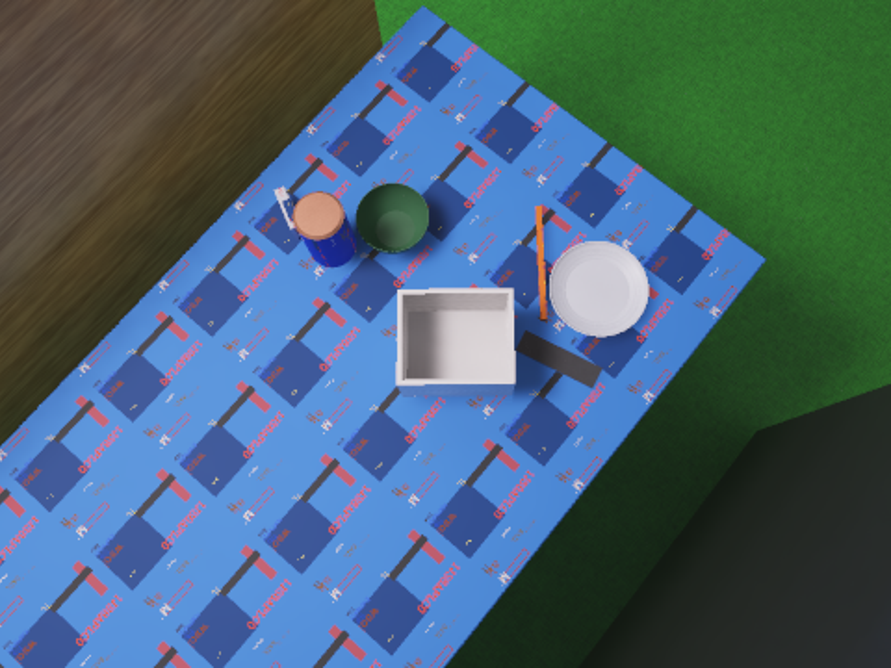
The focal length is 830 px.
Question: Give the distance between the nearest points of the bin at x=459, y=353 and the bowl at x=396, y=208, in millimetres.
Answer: 67 mm

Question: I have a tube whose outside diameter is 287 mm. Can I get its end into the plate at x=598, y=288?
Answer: no

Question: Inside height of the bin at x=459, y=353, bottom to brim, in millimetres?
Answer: 88 mm

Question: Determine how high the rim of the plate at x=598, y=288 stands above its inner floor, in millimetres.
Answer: 11 mm

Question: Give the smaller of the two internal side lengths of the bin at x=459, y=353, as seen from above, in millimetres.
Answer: 111 mm

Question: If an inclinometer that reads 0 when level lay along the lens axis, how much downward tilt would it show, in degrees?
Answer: 77°

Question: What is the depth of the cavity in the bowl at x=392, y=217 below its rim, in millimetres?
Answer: 46 mm

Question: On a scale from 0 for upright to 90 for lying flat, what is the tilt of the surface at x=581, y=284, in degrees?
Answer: 90°

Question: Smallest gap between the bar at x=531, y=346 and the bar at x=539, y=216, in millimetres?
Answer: 22 mm

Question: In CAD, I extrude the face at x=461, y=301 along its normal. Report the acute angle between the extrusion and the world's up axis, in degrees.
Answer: 89°

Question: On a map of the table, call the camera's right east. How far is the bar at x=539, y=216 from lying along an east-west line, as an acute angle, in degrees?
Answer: 89°

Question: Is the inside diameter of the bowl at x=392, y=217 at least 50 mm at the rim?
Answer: yes

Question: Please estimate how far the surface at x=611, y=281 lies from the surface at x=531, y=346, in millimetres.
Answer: 146 mm

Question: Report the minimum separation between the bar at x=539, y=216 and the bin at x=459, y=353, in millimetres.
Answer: 41 mm

